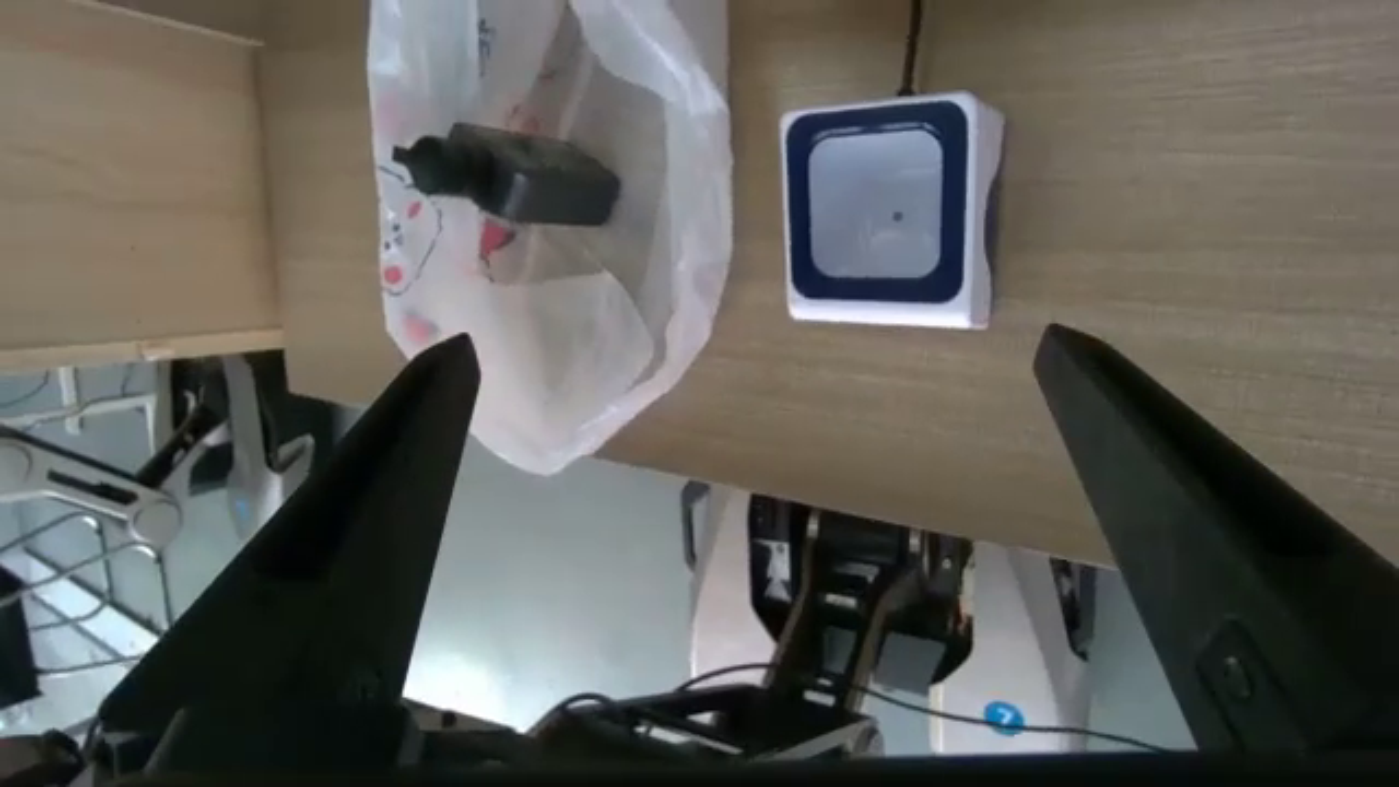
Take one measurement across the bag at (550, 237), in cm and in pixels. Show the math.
True span ≈ 21.2 cm
Edge pixels: (381, 237), (731, 237)
Apparent span = 731 − 381 = 350 px
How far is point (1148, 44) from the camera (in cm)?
32.4
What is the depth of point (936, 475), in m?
0.40
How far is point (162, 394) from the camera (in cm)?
183.4
